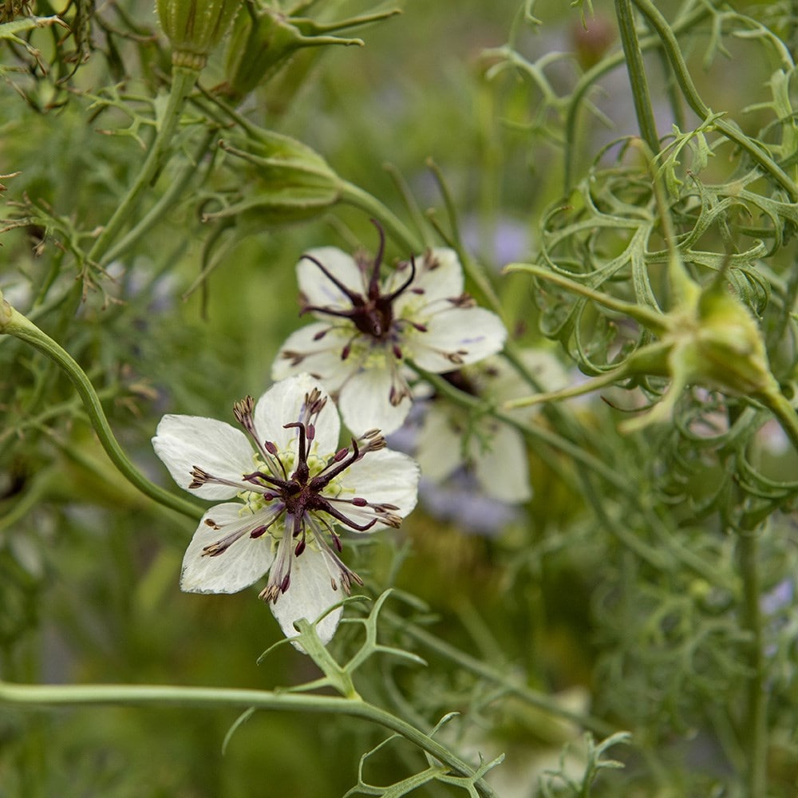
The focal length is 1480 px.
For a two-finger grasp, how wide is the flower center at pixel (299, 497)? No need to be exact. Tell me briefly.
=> About 1 in.
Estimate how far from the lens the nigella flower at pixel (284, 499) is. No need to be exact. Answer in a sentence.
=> The camera is 9 in from the nigella flower at pixel (284, 499).
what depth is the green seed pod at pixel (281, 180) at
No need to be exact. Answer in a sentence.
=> It's about 9 in away.
